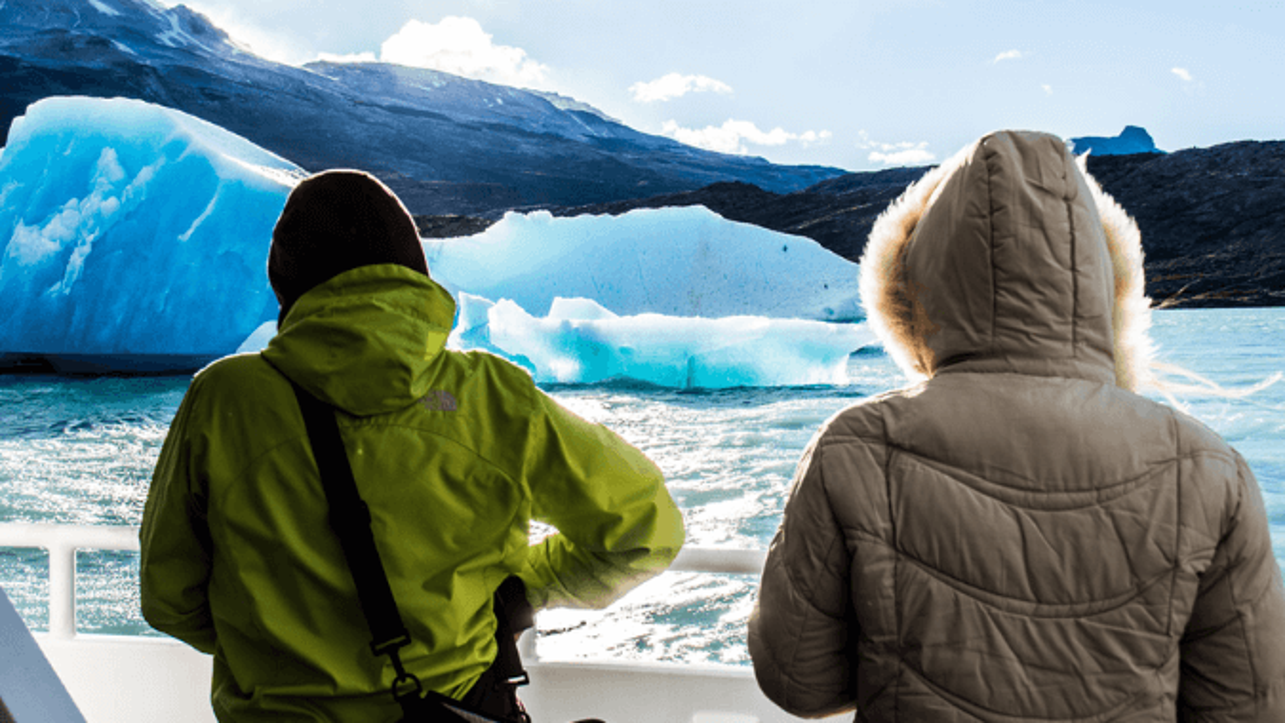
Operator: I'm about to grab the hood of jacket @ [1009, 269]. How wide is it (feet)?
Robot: The width across the hood of jacket @ [1009, 269] works out to 1.2 feet.
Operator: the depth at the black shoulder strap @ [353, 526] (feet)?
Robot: The black shoulder strap @ [353, 526] lies at roughly 4.3 feet from the camera.
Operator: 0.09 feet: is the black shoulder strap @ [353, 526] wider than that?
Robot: Yep
